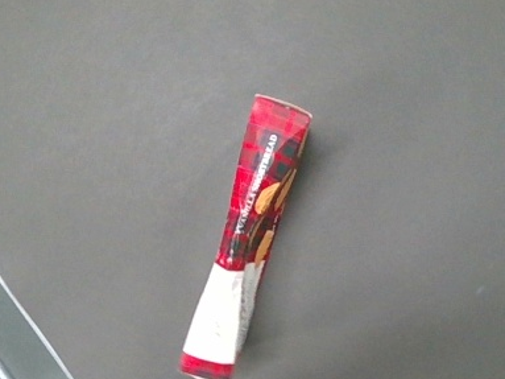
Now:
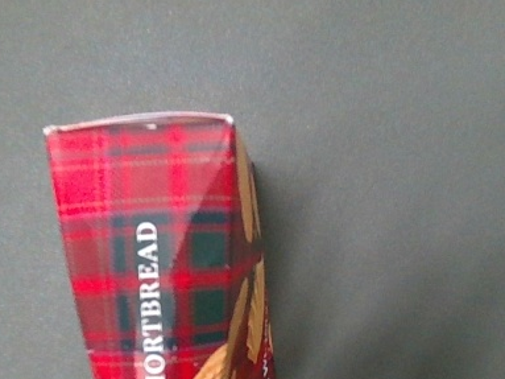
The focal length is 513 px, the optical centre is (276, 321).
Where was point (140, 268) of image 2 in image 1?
[267, 147]
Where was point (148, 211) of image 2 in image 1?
[276, 132]
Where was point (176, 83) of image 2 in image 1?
[288, 79]
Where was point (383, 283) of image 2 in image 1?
[338, 208]
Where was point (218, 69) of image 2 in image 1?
[309, 81]
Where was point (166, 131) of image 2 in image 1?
[291, 111]
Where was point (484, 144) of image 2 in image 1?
[408, 167]
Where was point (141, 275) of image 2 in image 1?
[266, 149]
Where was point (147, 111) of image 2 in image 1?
[271, 85]
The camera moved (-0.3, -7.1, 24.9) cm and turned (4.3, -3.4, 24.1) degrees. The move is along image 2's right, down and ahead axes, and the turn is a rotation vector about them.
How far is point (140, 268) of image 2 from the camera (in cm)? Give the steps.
Match in image 1: (267, 147)
Lens distortion: small
With the camera's turn undone = (267, 147) rotated by (-4.3, 3.4, -24.1) degrees = (236, 200)
Parallax in x = 236 - 140 = 96 px
Pixels from centre = 236 - 276 = -40 px
Depth = (focal length * move right - pixels from centre * move ahead) / parallax = (513 * (-0.3) - (-40) * 24.9) / 96 = (-153.9 - (-996)) / 96 = 842.1 / 96 = 8.8 cm
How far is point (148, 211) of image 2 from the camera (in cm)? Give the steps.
Match in image 1: (276, 132)
Lens distortion: small
With the camera's turn undone = (276, 132) rotated by (-4.3, 3.4, -24.1) degrees = (238, 184)
Parallax in x = 238 - 148 = 90 px
Pixels from centre = 238 - 276 = -38 px
Depth = (focal length * move right - pixels from centre * move ahead) / parallax = (513 * (-0.3) - (-38) * 24.9) / 90 = (-153.9 - (-946.2)) / 90 = 792.3 / 90 = 8.8 cm
